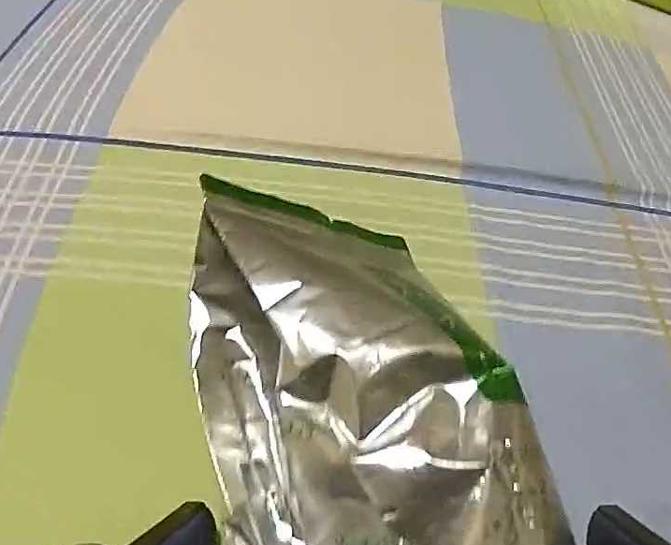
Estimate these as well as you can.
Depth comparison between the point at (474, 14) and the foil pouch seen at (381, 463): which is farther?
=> the point at (474, 14)
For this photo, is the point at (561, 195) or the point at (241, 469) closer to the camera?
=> the point at (241, 469)
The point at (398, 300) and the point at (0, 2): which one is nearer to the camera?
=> the point at (398, 300)
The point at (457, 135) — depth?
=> 11.8 inches
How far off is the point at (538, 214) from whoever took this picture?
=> 10.6 inches
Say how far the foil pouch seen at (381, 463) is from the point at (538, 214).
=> 6.5 inches
